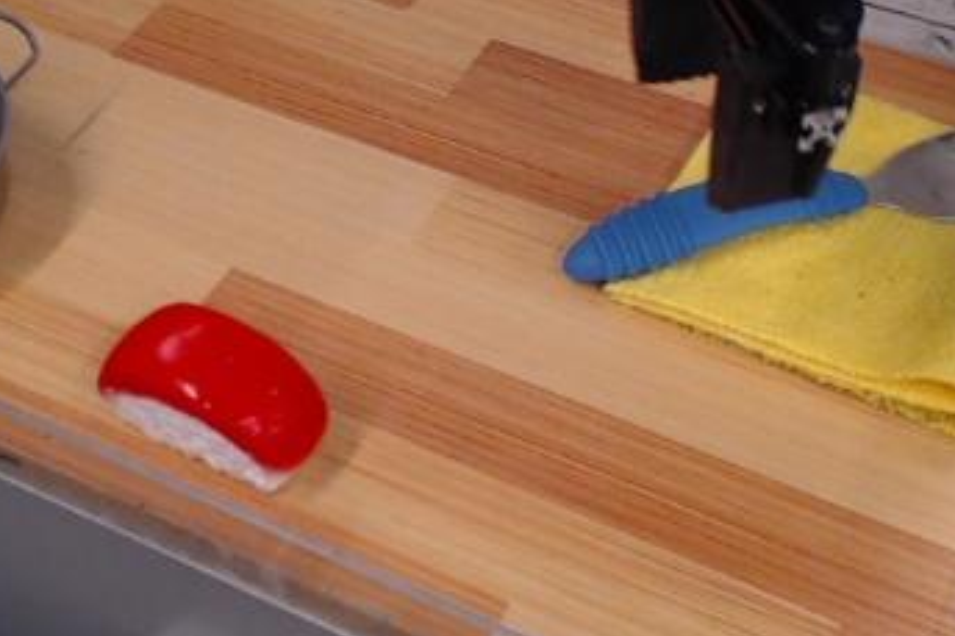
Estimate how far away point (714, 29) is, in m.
0.441
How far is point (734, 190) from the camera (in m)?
0.395
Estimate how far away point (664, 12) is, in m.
0.433
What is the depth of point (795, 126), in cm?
37.0
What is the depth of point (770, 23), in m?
0.385
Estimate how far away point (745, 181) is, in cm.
39.0
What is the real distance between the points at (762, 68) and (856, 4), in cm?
2.4
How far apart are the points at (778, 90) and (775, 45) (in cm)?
1.0
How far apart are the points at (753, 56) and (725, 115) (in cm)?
1.9
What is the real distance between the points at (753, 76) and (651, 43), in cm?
7.5
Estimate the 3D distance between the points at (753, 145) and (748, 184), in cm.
1.5
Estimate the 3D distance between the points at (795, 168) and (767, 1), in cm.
5.4
